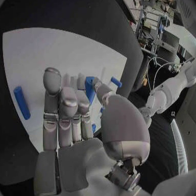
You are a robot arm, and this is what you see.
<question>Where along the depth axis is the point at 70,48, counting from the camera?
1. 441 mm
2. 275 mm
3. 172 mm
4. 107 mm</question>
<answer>4</answer>
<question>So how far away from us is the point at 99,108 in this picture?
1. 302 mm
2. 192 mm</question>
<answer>1</answer>
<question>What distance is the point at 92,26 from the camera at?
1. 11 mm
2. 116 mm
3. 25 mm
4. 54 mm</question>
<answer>2</answer>
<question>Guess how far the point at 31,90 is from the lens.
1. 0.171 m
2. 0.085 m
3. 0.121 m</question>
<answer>2</answer>
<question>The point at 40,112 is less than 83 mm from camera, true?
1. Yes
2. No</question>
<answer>2</answer>
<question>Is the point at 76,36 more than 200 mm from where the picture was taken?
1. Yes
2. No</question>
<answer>2</answer>
